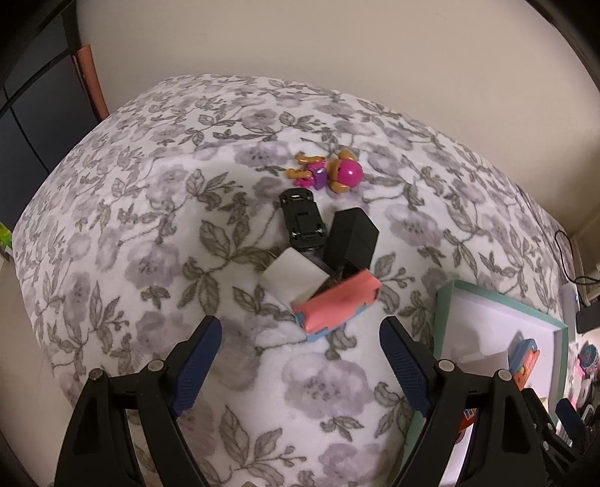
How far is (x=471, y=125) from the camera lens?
0.312 m

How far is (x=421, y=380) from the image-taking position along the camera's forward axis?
6.8cm

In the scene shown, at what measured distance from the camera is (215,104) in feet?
1.200

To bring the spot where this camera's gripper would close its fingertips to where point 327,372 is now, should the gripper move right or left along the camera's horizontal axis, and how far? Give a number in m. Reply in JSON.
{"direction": "right", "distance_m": 0.024}

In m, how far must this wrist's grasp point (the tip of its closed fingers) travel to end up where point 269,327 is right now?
0.068

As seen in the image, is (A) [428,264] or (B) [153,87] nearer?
(A) [428,264]

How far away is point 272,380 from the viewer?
169mm

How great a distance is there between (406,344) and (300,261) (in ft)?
0.385

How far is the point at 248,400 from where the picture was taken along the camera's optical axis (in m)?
0.160

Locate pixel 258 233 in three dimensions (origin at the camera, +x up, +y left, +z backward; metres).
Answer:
(0.024, 0.041, -0.230)

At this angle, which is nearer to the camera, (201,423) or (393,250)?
(201,423)

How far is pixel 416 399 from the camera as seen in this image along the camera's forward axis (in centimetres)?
6.8

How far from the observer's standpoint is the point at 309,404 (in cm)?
16.1

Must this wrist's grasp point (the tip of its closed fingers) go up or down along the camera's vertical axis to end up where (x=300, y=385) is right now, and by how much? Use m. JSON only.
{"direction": "down", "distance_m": 0.070}

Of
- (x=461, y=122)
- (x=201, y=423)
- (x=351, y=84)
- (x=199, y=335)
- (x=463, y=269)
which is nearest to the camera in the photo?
(x=199, y=335)

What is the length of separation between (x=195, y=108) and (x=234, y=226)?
0.328 m

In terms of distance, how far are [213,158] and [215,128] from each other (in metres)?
0.096

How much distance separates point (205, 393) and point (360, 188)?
0.896 ft

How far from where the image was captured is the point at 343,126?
330 mm

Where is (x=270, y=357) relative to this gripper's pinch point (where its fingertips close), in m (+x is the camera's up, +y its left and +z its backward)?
(-0.048, 0.023, -0.047)

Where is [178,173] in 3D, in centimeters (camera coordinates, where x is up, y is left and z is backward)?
(11.4, 16.4, -26.8)

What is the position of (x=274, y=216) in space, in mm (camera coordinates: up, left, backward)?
(43, 26, -240)

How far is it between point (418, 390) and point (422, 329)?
0.145 metres

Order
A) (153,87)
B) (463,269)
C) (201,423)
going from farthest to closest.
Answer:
(153,87), (463,269), (201,423)

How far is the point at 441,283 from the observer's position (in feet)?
0.699

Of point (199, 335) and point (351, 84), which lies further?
point (351, 84)

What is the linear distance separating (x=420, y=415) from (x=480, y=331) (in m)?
0.120
